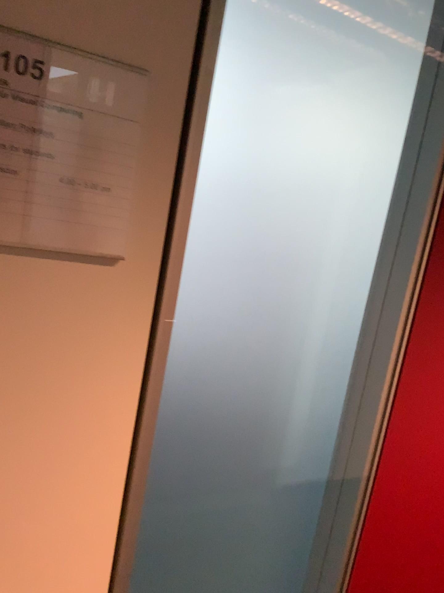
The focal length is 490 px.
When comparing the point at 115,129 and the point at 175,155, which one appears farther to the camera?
the point at 175,155

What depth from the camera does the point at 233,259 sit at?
79 cm

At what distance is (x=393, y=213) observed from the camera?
0.88m

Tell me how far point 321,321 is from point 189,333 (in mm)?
270

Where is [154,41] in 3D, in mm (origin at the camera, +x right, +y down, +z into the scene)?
(-75, -282, 560)

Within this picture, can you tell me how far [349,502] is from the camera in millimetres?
921

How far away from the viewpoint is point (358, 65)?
2.72 ft

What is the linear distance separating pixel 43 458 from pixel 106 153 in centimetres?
38

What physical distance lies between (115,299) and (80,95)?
233mm

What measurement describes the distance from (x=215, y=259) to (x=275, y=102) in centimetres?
26

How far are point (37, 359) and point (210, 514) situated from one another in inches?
19.1

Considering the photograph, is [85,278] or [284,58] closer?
[85,278]

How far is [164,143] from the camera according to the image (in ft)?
1.94

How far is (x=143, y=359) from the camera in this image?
0.65 meters

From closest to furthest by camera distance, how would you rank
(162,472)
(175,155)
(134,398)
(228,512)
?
1. (175,155)
2. (134,398)
3. (162,472)
4. (228,512)

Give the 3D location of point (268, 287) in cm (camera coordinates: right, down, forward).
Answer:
(8, 0, 83)

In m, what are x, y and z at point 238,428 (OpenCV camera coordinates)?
(0.03, 0.25, 0.87)

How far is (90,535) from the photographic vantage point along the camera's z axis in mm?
662

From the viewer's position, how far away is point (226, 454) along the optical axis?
2.87 feet

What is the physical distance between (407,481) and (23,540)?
0.71m

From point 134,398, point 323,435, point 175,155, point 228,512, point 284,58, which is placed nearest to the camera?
point 175,155

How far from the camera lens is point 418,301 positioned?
88 cm
